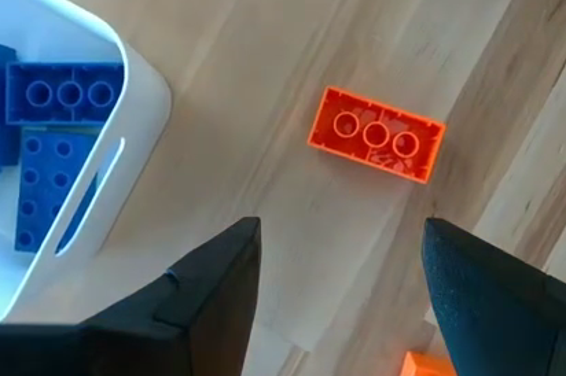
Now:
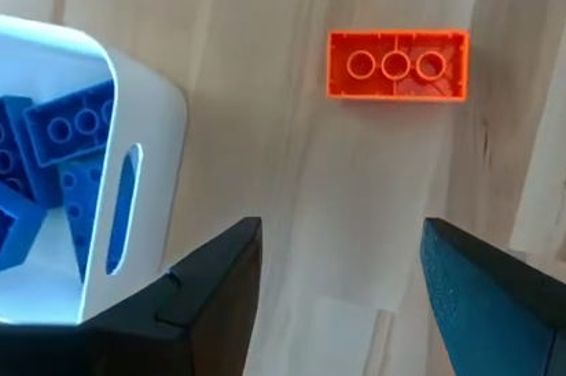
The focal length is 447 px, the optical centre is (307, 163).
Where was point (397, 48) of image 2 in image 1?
[381, 120]
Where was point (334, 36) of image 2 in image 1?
[330, 91]
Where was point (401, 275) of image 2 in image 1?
[325, 318]
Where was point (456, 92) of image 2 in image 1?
[420, 174]
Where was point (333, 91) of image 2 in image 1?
[314, 140]
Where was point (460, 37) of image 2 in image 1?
[437, 128]
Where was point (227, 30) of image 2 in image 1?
[232, 50]
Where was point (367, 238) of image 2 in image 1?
[304, 277]
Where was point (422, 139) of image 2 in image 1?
[378, 203]
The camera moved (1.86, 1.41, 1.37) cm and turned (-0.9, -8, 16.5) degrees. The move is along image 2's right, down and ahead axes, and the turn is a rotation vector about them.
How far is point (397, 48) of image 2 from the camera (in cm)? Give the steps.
Match in image 1: (381, 120)
Lens distortion: small
Corrected for the turn = (381, 120) rotated by (0.9, 8, -16.5) degrees = (429, 82)
Parallax in y = 82 - 48 = 34 px
Pixels from centre = 82 - 163 = -81 px
Depth = (focal length · move down - pixels from centre · move ahead) / parallax = (447 · 1.41 - (-81) · 1.37) / 34 = (630.27 - (-110.97)) / 34 = 741.24 / 34 = 21.8 cm
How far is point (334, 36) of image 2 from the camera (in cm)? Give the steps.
Match in image 1: (330, 91)
Lens distortion: small
Corrected for the turn = (330, 91) rotated by (0.9, 8, -16.5) degrees = (370, 70)
Parallax in x = 370 - 334 = 36 px
Pixels from centre = 370 - 307 = 63 px
Depth = (focal length · move right - pixels from centre · move ahead) / parallax = (447 · 1.86 - 63 · 1.37) / 36 = (831.42 - 86.31) / 36 = 745.11 / 36 = 20.7 cm
